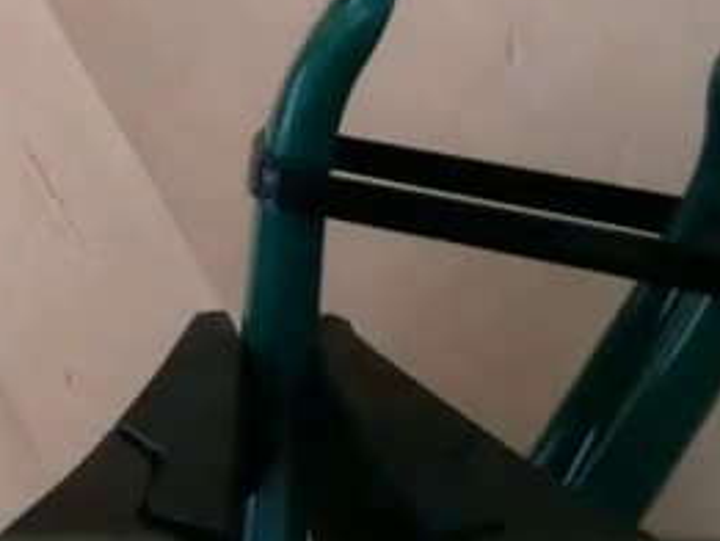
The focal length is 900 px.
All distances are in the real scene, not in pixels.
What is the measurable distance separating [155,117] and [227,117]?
0.014 metres

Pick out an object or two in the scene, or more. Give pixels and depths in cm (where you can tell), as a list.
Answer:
- shears (285, 362): 9.5 cm
- black band (528, 211)

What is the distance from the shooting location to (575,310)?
145 millimetres

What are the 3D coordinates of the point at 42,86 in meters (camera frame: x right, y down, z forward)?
(-0.062, -0.036, 0.165)

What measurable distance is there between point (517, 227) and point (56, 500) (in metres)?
0.056

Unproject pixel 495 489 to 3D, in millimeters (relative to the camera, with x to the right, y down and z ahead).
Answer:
(9, 16, 70)

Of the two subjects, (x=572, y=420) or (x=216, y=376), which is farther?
(x=572, y=420)

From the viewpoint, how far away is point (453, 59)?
0.489 ft

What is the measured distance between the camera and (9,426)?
0.543 ft

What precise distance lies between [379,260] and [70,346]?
0.060m

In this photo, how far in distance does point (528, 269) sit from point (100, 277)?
0.075 m

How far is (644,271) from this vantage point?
0.099 m

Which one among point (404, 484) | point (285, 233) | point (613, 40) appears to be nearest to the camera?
point (404, 484)

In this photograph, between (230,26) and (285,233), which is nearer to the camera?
(285,233)

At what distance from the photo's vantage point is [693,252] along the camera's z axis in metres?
0.100

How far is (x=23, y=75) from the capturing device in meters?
0.166

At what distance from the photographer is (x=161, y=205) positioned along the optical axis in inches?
6.28

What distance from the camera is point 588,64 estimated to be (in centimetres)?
14.5
